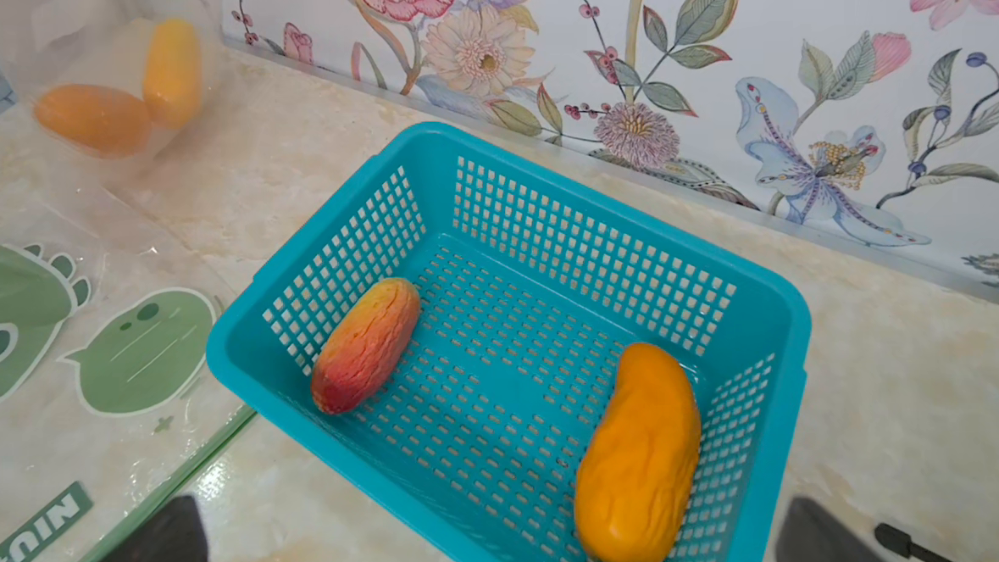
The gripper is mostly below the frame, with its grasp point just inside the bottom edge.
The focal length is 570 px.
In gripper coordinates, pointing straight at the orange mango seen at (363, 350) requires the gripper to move down.
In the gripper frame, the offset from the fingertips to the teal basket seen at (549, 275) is 1.6 inches right, 7.5 inches down and 14.9 inches forward.
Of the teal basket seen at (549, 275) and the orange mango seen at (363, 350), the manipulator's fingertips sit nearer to the orange mango.
